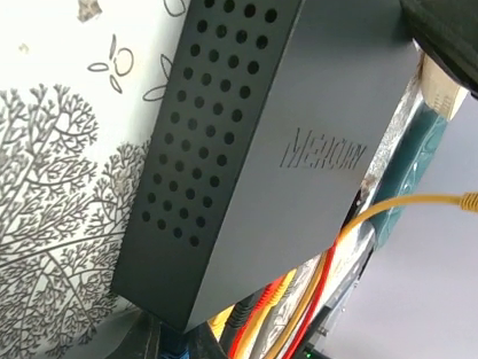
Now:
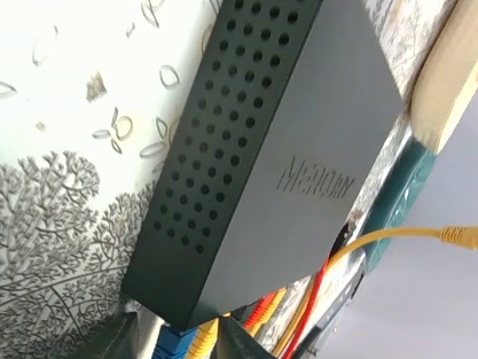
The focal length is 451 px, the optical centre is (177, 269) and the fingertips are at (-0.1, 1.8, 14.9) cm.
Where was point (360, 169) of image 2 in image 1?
[372, 136]
